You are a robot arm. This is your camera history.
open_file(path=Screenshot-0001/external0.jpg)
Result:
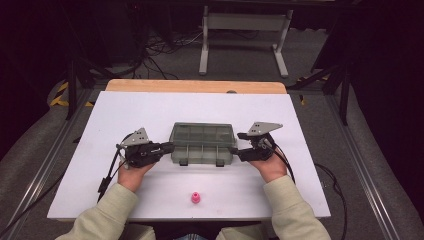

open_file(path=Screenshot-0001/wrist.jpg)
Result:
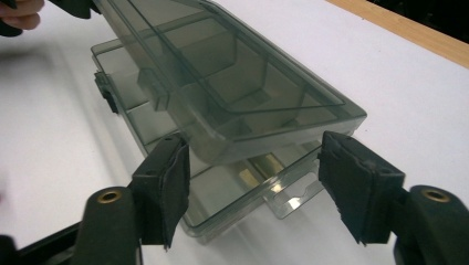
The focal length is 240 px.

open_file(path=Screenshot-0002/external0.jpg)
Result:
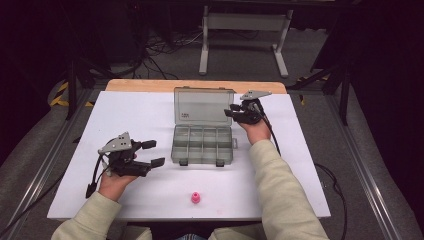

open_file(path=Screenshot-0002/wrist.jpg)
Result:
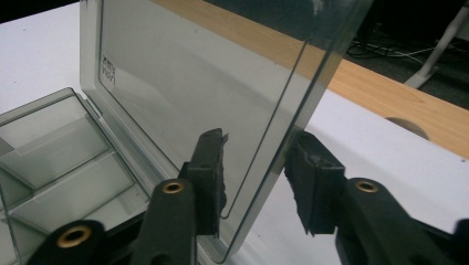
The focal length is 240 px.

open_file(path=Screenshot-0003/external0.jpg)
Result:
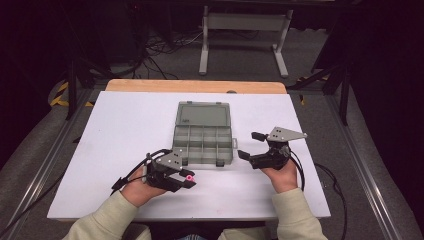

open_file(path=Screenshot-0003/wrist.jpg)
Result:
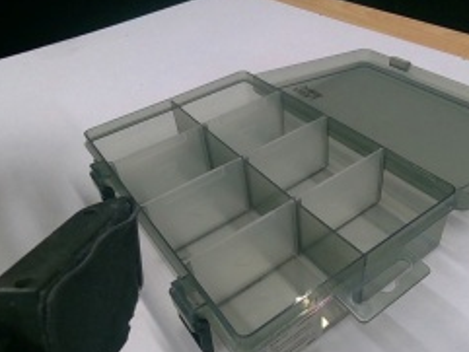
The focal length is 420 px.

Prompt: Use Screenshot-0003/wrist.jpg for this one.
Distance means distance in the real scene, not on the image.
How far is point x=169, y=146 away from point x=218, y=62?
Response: 20.8 cm

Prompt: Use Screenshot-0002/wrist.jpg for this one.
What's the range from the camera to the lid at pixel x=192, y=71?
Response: 11.3 cm

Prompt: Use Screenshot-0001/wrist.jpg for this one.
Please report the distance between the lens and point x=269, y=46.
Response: 22.0 cm

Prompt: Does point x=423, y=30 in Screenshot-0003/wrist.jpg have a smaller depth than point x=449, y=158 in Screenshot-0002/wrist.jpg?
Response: no

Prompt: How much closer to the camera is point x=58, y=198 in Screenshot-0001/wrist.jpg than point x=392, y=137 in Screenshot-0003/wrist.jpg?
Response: 13.7 cm

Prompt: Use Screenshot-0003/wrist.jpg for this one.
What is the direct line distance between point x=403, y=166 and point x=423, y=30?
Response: 34.8 cm

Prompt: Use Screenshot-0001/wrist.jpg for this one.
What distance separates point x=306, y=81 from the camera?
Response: 19.2 cm

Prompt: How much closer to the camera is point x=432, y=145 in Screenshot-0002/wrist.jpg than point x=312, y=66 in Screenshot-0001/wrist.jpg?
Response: 5.9 cm

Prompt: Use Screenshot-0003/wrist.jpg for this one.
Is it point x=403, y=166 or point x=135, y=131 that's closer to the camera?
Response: point x=403, y=166

